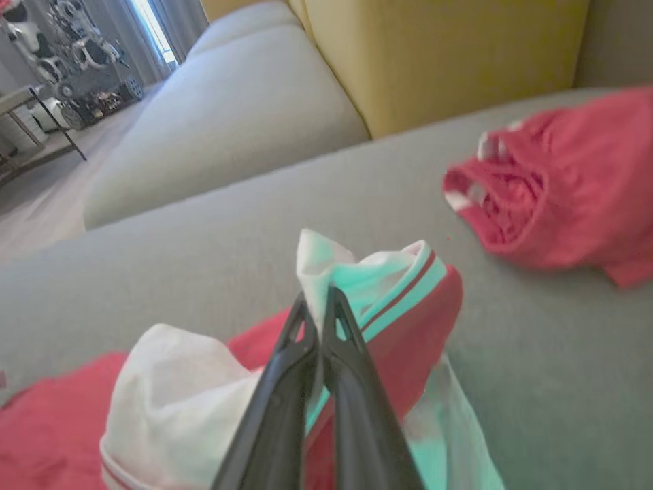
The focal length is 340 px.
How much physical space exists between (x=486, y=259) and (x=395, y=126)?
0.382 m

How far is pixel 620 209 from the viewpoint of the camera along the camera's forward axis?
0.565 feet

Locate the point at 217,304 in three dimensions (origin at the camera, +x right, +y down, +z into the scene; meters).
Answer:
(-0.083, 0.045, 0.249)

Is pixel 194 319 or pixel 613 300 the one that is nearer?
pixel 613 300

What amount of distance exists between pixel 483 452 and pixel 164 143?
0.713 metres

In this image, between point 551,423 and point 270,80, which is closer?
point 551,423

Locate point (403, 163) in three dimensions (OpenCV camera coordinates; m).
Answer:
(0.076, -0.080, 0.339)

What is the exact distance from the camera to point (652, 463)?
0.128m

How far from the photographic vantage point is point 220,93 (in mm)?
816

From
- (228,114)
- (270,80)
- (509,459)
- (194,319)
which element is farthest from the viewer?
(270,80)

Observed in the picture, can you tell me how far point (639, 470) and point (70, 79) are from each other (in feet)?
12.380

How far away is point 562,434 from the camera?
0.143 meters

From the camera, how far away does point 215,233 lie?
324mm

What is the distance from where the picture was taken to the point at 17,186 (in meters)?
2.137

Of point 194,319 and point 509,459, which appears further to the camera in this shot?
point 194,319

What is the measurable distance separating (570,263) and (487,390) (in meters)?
0.083

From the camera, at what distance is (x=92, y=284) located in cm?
31.9

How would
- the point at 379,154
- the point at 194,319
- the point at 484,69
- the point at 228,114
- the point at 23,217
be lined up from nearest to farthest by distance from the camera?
the point at 194,319 < the point at 379,154 < the point at 484,69 < the point at 228,114 < the point at 23,217

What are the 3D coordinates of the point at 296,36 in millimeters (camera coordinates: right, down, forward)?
(-100, -694, 1161)

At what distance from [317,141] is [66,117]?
322.8cm

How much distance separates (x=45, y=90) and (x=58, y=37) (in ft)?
1.533

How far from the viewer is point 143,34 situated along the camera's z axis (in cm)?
313.0

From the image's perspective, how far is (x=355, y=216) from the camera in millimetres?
289
